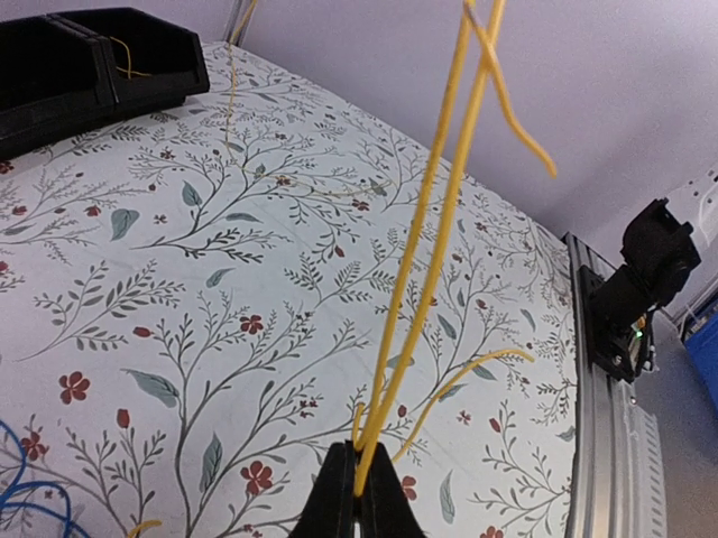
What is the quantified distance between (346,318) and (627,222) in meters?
0.55

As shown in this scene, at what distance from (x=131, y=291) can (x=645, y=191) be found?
0.68 m

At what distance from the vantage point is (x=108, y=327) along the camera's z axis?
0.554ft

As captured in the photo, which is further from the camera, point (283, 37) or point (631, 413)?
point (283, 37)

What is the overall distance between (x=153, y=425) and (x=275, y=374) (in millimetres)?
70

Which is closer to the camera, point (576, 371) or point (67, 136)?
point (67, 136)

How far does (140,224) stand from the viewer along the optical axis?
0.23m

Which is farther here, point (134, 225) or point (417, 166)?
point (417, 166)

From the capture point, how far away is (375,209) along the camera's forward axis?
14.23 inches

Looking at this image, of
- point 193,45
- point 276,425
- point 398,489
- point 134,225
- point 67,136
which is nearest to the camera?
point 398,489

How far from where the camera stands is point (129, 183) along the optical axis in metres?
0.25

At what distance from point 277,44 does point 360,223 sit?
51.4 cm

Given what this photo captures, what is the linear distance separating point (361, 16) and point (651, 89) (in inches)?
18.98

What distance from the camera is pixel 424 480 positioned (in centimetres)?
18.0

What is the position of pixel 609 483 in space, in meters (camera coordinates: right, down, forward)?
(0.197, 0.170, 0.218)

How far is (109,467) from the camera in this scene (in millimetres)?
123

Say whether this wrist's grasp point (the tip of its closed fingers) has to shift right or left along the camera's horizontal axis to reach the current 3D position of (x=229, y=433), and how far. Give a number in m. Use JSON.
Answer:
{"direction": "left", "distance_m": 0.059}

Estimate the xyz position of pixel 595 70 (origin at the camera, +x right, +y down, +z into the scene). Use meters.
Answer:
(0.358, -0.290, 0.445)

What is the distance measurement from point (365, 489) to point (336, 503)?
0.01 meters

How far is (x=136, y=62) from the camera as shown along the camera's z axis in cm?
37.1

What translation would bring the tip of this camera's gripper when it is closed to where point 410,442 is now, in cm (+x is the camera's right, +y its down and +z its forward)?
(3.0, 4.7, 10.1)

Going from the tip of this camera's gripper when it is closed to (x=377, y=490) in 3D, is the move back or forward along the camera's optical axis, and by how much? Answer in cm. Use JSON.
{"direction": "back", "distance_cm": 2.5}

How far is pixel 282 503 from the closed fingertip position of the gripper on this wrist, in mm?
83

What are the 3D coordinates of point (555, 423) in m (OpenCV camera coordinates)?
(0.152, 0.121, 0.246)

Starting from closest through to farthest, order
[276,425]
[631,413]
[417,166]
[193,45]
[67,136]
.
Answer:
1. [276,425]
2. [67,136]
3. [631,413]
4. [193,45]
5. [417,166]

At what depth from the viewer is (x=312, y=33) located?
0.60 m

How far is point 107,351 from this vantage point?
0.526 feet
